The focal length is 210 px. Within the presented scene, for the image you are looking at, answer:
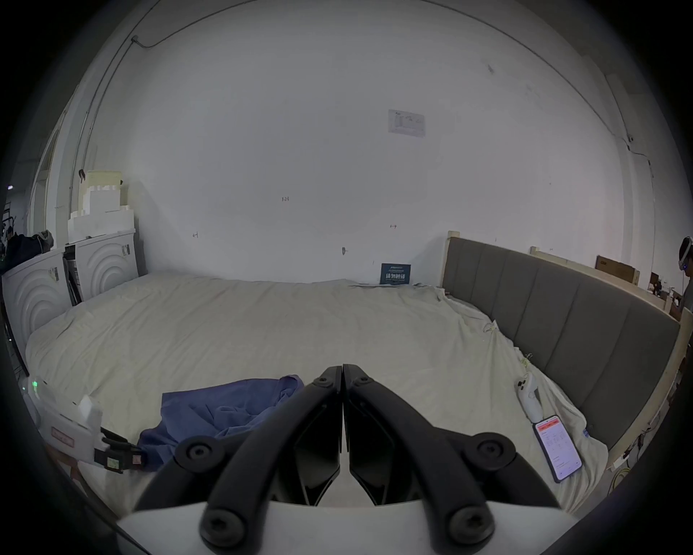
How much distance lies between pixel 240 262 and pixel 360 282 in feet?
2.418

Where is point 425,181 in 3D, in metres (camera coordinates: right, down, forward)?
(0.451, -0.557, 1.043)

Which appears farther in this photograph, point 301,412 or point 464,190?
point 464,190

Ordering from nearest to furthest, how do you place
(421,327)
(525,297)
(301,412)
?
(301,412), (525,297), (421,327)

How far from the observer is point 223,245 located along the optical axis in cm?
111.6

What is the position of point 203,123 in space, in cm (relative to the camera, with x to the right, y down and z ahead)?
(-95.2, -102.8, 88.0)

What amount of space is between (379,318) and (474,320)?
14.01 inches

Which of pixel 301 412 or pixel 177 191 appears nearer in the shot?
pixel 301 412

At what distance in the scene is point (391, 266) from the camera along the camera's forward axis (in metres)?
1.175

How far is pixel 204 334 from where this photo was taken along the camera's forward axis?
527mm

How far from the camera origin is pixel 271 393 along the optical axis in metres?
0.365

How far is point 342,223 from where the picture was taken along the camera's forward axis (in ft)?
3.628

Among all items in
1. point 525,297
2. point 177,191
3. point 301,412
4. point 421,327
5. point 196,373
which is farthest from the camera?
point 177,191

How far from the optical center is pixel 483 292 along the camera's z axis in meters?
0.694

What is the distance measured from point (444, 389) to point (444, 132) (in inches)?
52.19

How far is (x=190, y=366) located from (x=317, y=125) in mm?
1237

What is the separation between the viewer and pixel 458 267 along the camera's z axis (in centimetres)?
91.6

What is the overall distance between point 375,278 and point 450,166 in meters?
0.831

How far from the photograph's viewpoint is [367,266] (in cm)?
117.2

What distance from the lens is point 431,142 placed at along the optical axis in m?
0.975

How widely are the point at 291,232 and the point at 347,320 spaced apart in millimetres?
657

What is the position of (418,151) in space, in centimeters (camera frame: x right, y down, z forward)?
(41.2, -72.8, 99.4)

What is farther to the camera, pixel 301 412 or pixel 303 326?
pixel 303 326
